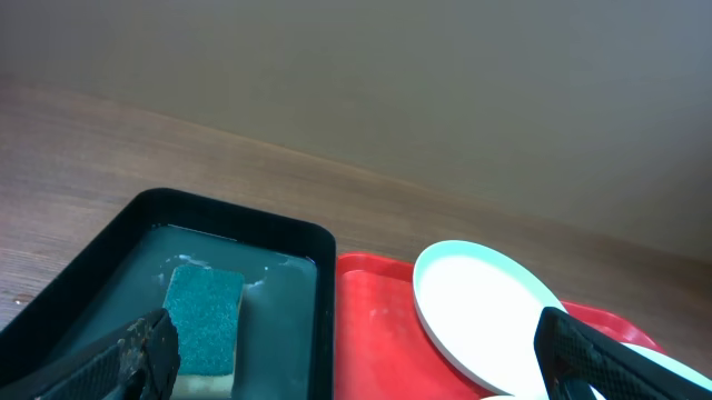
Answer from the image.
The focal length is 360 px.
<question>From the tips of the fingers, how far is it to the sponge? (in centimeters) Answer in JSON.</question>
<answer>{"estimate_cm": 21}</answer>
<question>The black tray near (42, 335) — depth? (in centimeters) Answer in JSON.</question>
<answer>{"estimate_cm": 22}</answer>
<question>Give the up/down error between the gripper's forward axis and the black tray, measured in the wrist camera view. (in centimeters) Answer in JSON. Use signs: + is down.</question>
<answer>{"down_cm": 10}</answer>
